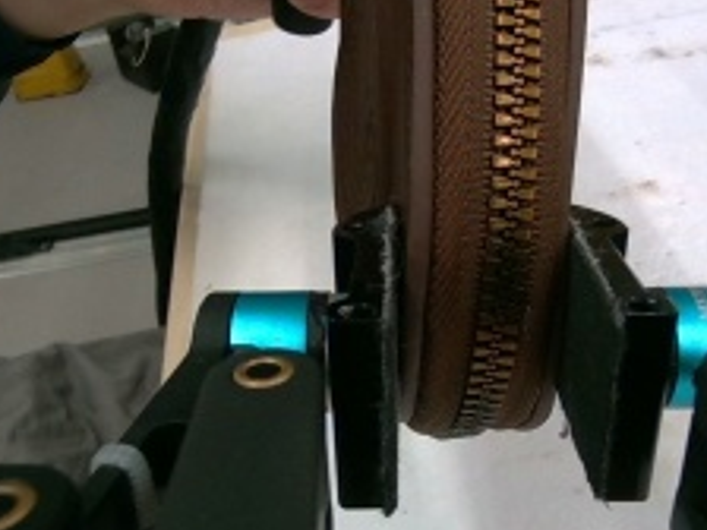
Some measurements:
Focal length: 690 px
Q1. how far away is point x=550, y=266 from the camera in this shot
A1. 9.8 cm or so.

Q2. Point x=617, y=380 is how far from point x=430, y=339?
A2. It comes to 2.8 cm.

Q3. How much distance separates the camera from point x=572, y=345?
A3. It's roughly 9.7 cm from the lens.

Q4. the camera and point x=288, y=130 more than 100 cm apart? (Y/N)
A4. N

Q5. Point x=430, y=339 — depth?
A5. 10.0 cm.

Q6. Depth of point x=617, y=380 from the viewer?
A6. About 8.2 cm.

